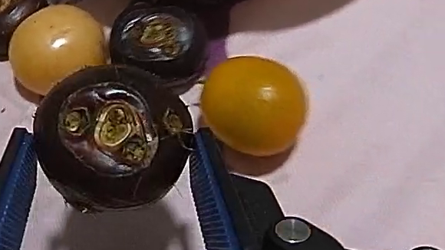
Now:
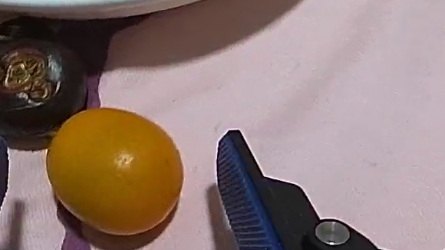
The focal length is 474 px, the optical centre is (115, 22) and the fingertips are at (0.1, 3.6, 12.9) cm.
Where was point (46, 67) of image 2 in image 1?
[177, 29]
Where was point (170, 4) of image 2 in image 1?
out of view
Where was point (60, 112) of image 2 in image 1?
[187, 67]
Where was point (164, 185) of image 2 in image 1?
[296, 114]
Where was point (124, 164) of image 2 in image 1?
[268, 96]
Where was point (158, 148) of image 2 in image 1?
[291, 84]
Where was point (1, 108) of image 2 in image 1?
[138, 58]
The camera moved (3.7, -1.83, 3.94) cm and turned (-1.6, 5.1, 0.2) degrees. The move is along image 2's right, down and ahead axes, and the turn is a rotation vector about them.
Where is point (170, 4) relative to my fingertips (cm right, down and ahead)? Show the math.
In image 1: out of view, so can't triangulate
Estimated depth ≈ 16.3 cm
Right of the camera = (x − centre x) × depth ÷ focal length = (170 − 115) × 16.3 ÷ 474 = 1.9 cm
Down from the camera = (y − centre y) × depth ÷ focal length = (4 − 22) × 16.3 ÷ 474 = -0.6 cm
From the fingertips = (right, down, depth) − fingertips = (1.9, -0.6, 16.3) − (0.1, 3.6, 12.9) = (1.8, -4.2, 3.4) cm
Is that point where the fingertips would close? no
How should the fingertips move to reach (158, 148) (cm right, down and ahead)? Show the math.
In image 1: (291, 84)
Lens distortion: too large to triangulate
Estimated depth ≈ 12.5 cm
Right of the camera = (x − centre x) × depth ÷ focal length = (158 − 115) × 12.5 ÷ 474 = 1.1 cm
Down from the camera = (y − centre y) × depth ÷ focal length = (148 − 22) × 12.5 ÷ 474 = 3.3 cm
From the fingertips = (right, down, depth) − fingertips = (1.1, 3.3, 12.5) − (0.1, 3.6, 12.9) = (1.0, -0.3, -0.4) cm
Is that point where the fingertips would close? yes
